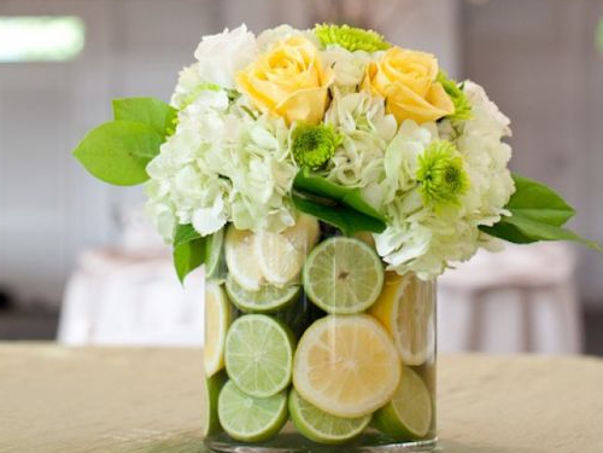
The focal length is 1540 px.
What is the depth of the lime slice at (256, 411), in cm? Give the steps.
Edges: (217, 411), (287, 411)
Actual size ≈ 5.7 cm
Apparent size = 287 - 217 = 70 px
Depth = focal length · actual size / apparent size = 1540 · 5.7 / 70 = 125.4 cm
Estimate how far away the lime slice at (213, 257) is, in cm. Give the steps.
Edges: (216, 232), (213, 279)
Actual size ≈ 4.0 cm
Apparent size = √((216 - 213)² + (279 - 232)²) = 47 px
Depth = focal length · actual size / apparent size = 1540 · 4.0 / 47 = 131.1 cm
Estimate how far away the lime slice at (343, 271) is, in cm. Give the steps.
Edges: (302, 275), (384, 275)
Actual size ≈ 6.6 cm
Apparent size = 384 - 302 = 82 px
Depth = focal length · actual size / apparent size = 1540 · 6.6 / 82 = 124.0 cm
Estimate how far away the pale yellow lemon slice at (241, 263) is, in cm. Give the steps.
Edges: (236, 229), (247, 291)
Actual size ≈ 5.2 cm
Apparent size = √((247 - 236)² + (291 - 229)²) = 63 px
Depth = focal length · actual size / apparent size = 1540 · 5.2 / 63 = 127.1 cm
